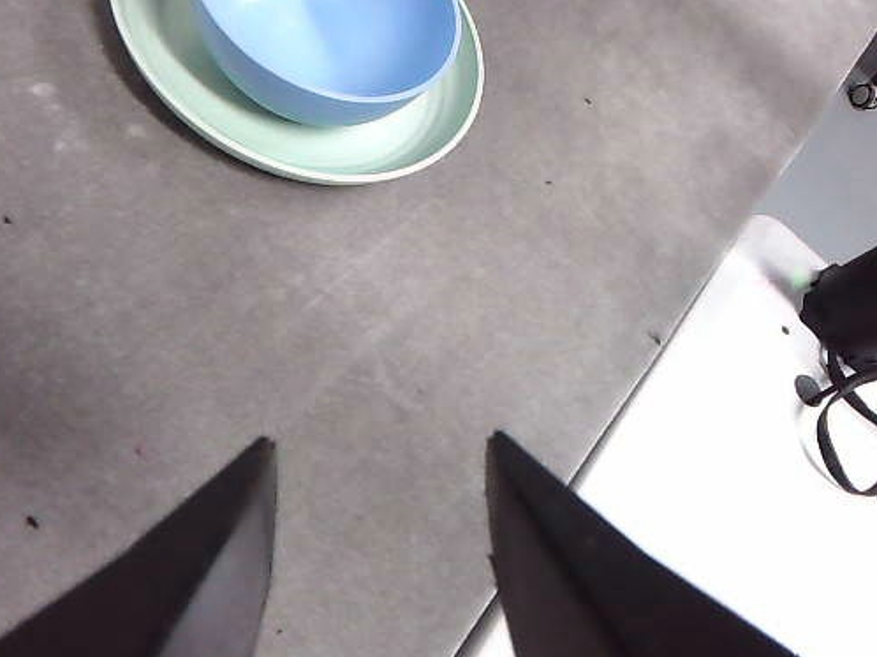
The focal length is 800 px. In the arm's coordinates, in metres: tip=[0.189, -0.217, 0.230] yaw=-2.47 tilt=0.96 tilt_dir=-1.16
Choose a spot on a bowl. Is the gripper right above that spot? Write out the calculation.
Bowl: at (326, 9)
Where the gripper would land: (195, 641)
Error right in the picture ≈ 0.031 m
Error up in the picture ≈ 0.320 m
Picture right, in the arm's axes = (cos(yaw), sin(yaw)) = (cos(-2.47), sin(-2.47)) = (-0.783, -0.622)
Picture up, in the arm's axes = (-sin(yaw), cos(yaw)) = (0.622, -0.783)
Move = error right × picture right + error up × picture up = 0.031 × (-0.783, -0.622) + 0.320 × (0.622, -0.783) = (0.175, -0.270) m
Goal = tip + move = (0.189, -0.217) + (0.175, -0.270) = (0.364, -0.487) m
Length of the move = √(0.175² + (-0.270)²) = 0.322 m
Lined up (within 0.02 m)? 0.322 ≥ 0.02, so no
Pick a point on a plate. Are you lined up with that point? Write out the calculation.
Plate: at (400, 143)
Where the gripper would land: (195, 641)
Error right in the picture ≈ 0.077 m
Error up in the picture ≈ 0.243 m
Picture right, in the arm's axes = (cos(yaw), sin(yaw)) = (cos(-2.47), sin(-2.47)) = (-0.783, -0.622)
Picture up, in the arm's axes = (-sin(yaw), cos(yaw)) = (0.622, -0.783)
Move = error right × picture right + error up × picture up = 0.077 × (-0.783, -0.622) + 0.243 × (0.622, -0.783) = (0.091, -0.238) m
Goal = tip + move = (0.189, -0.217) + (0.091, -0.238) = (0.280, -0.455) m
Length of the move = √(0.091² + (-0.238)²) = 0.255 m
Lined up (within 0.02 m)? 0.255 ≥ 0.02, so no
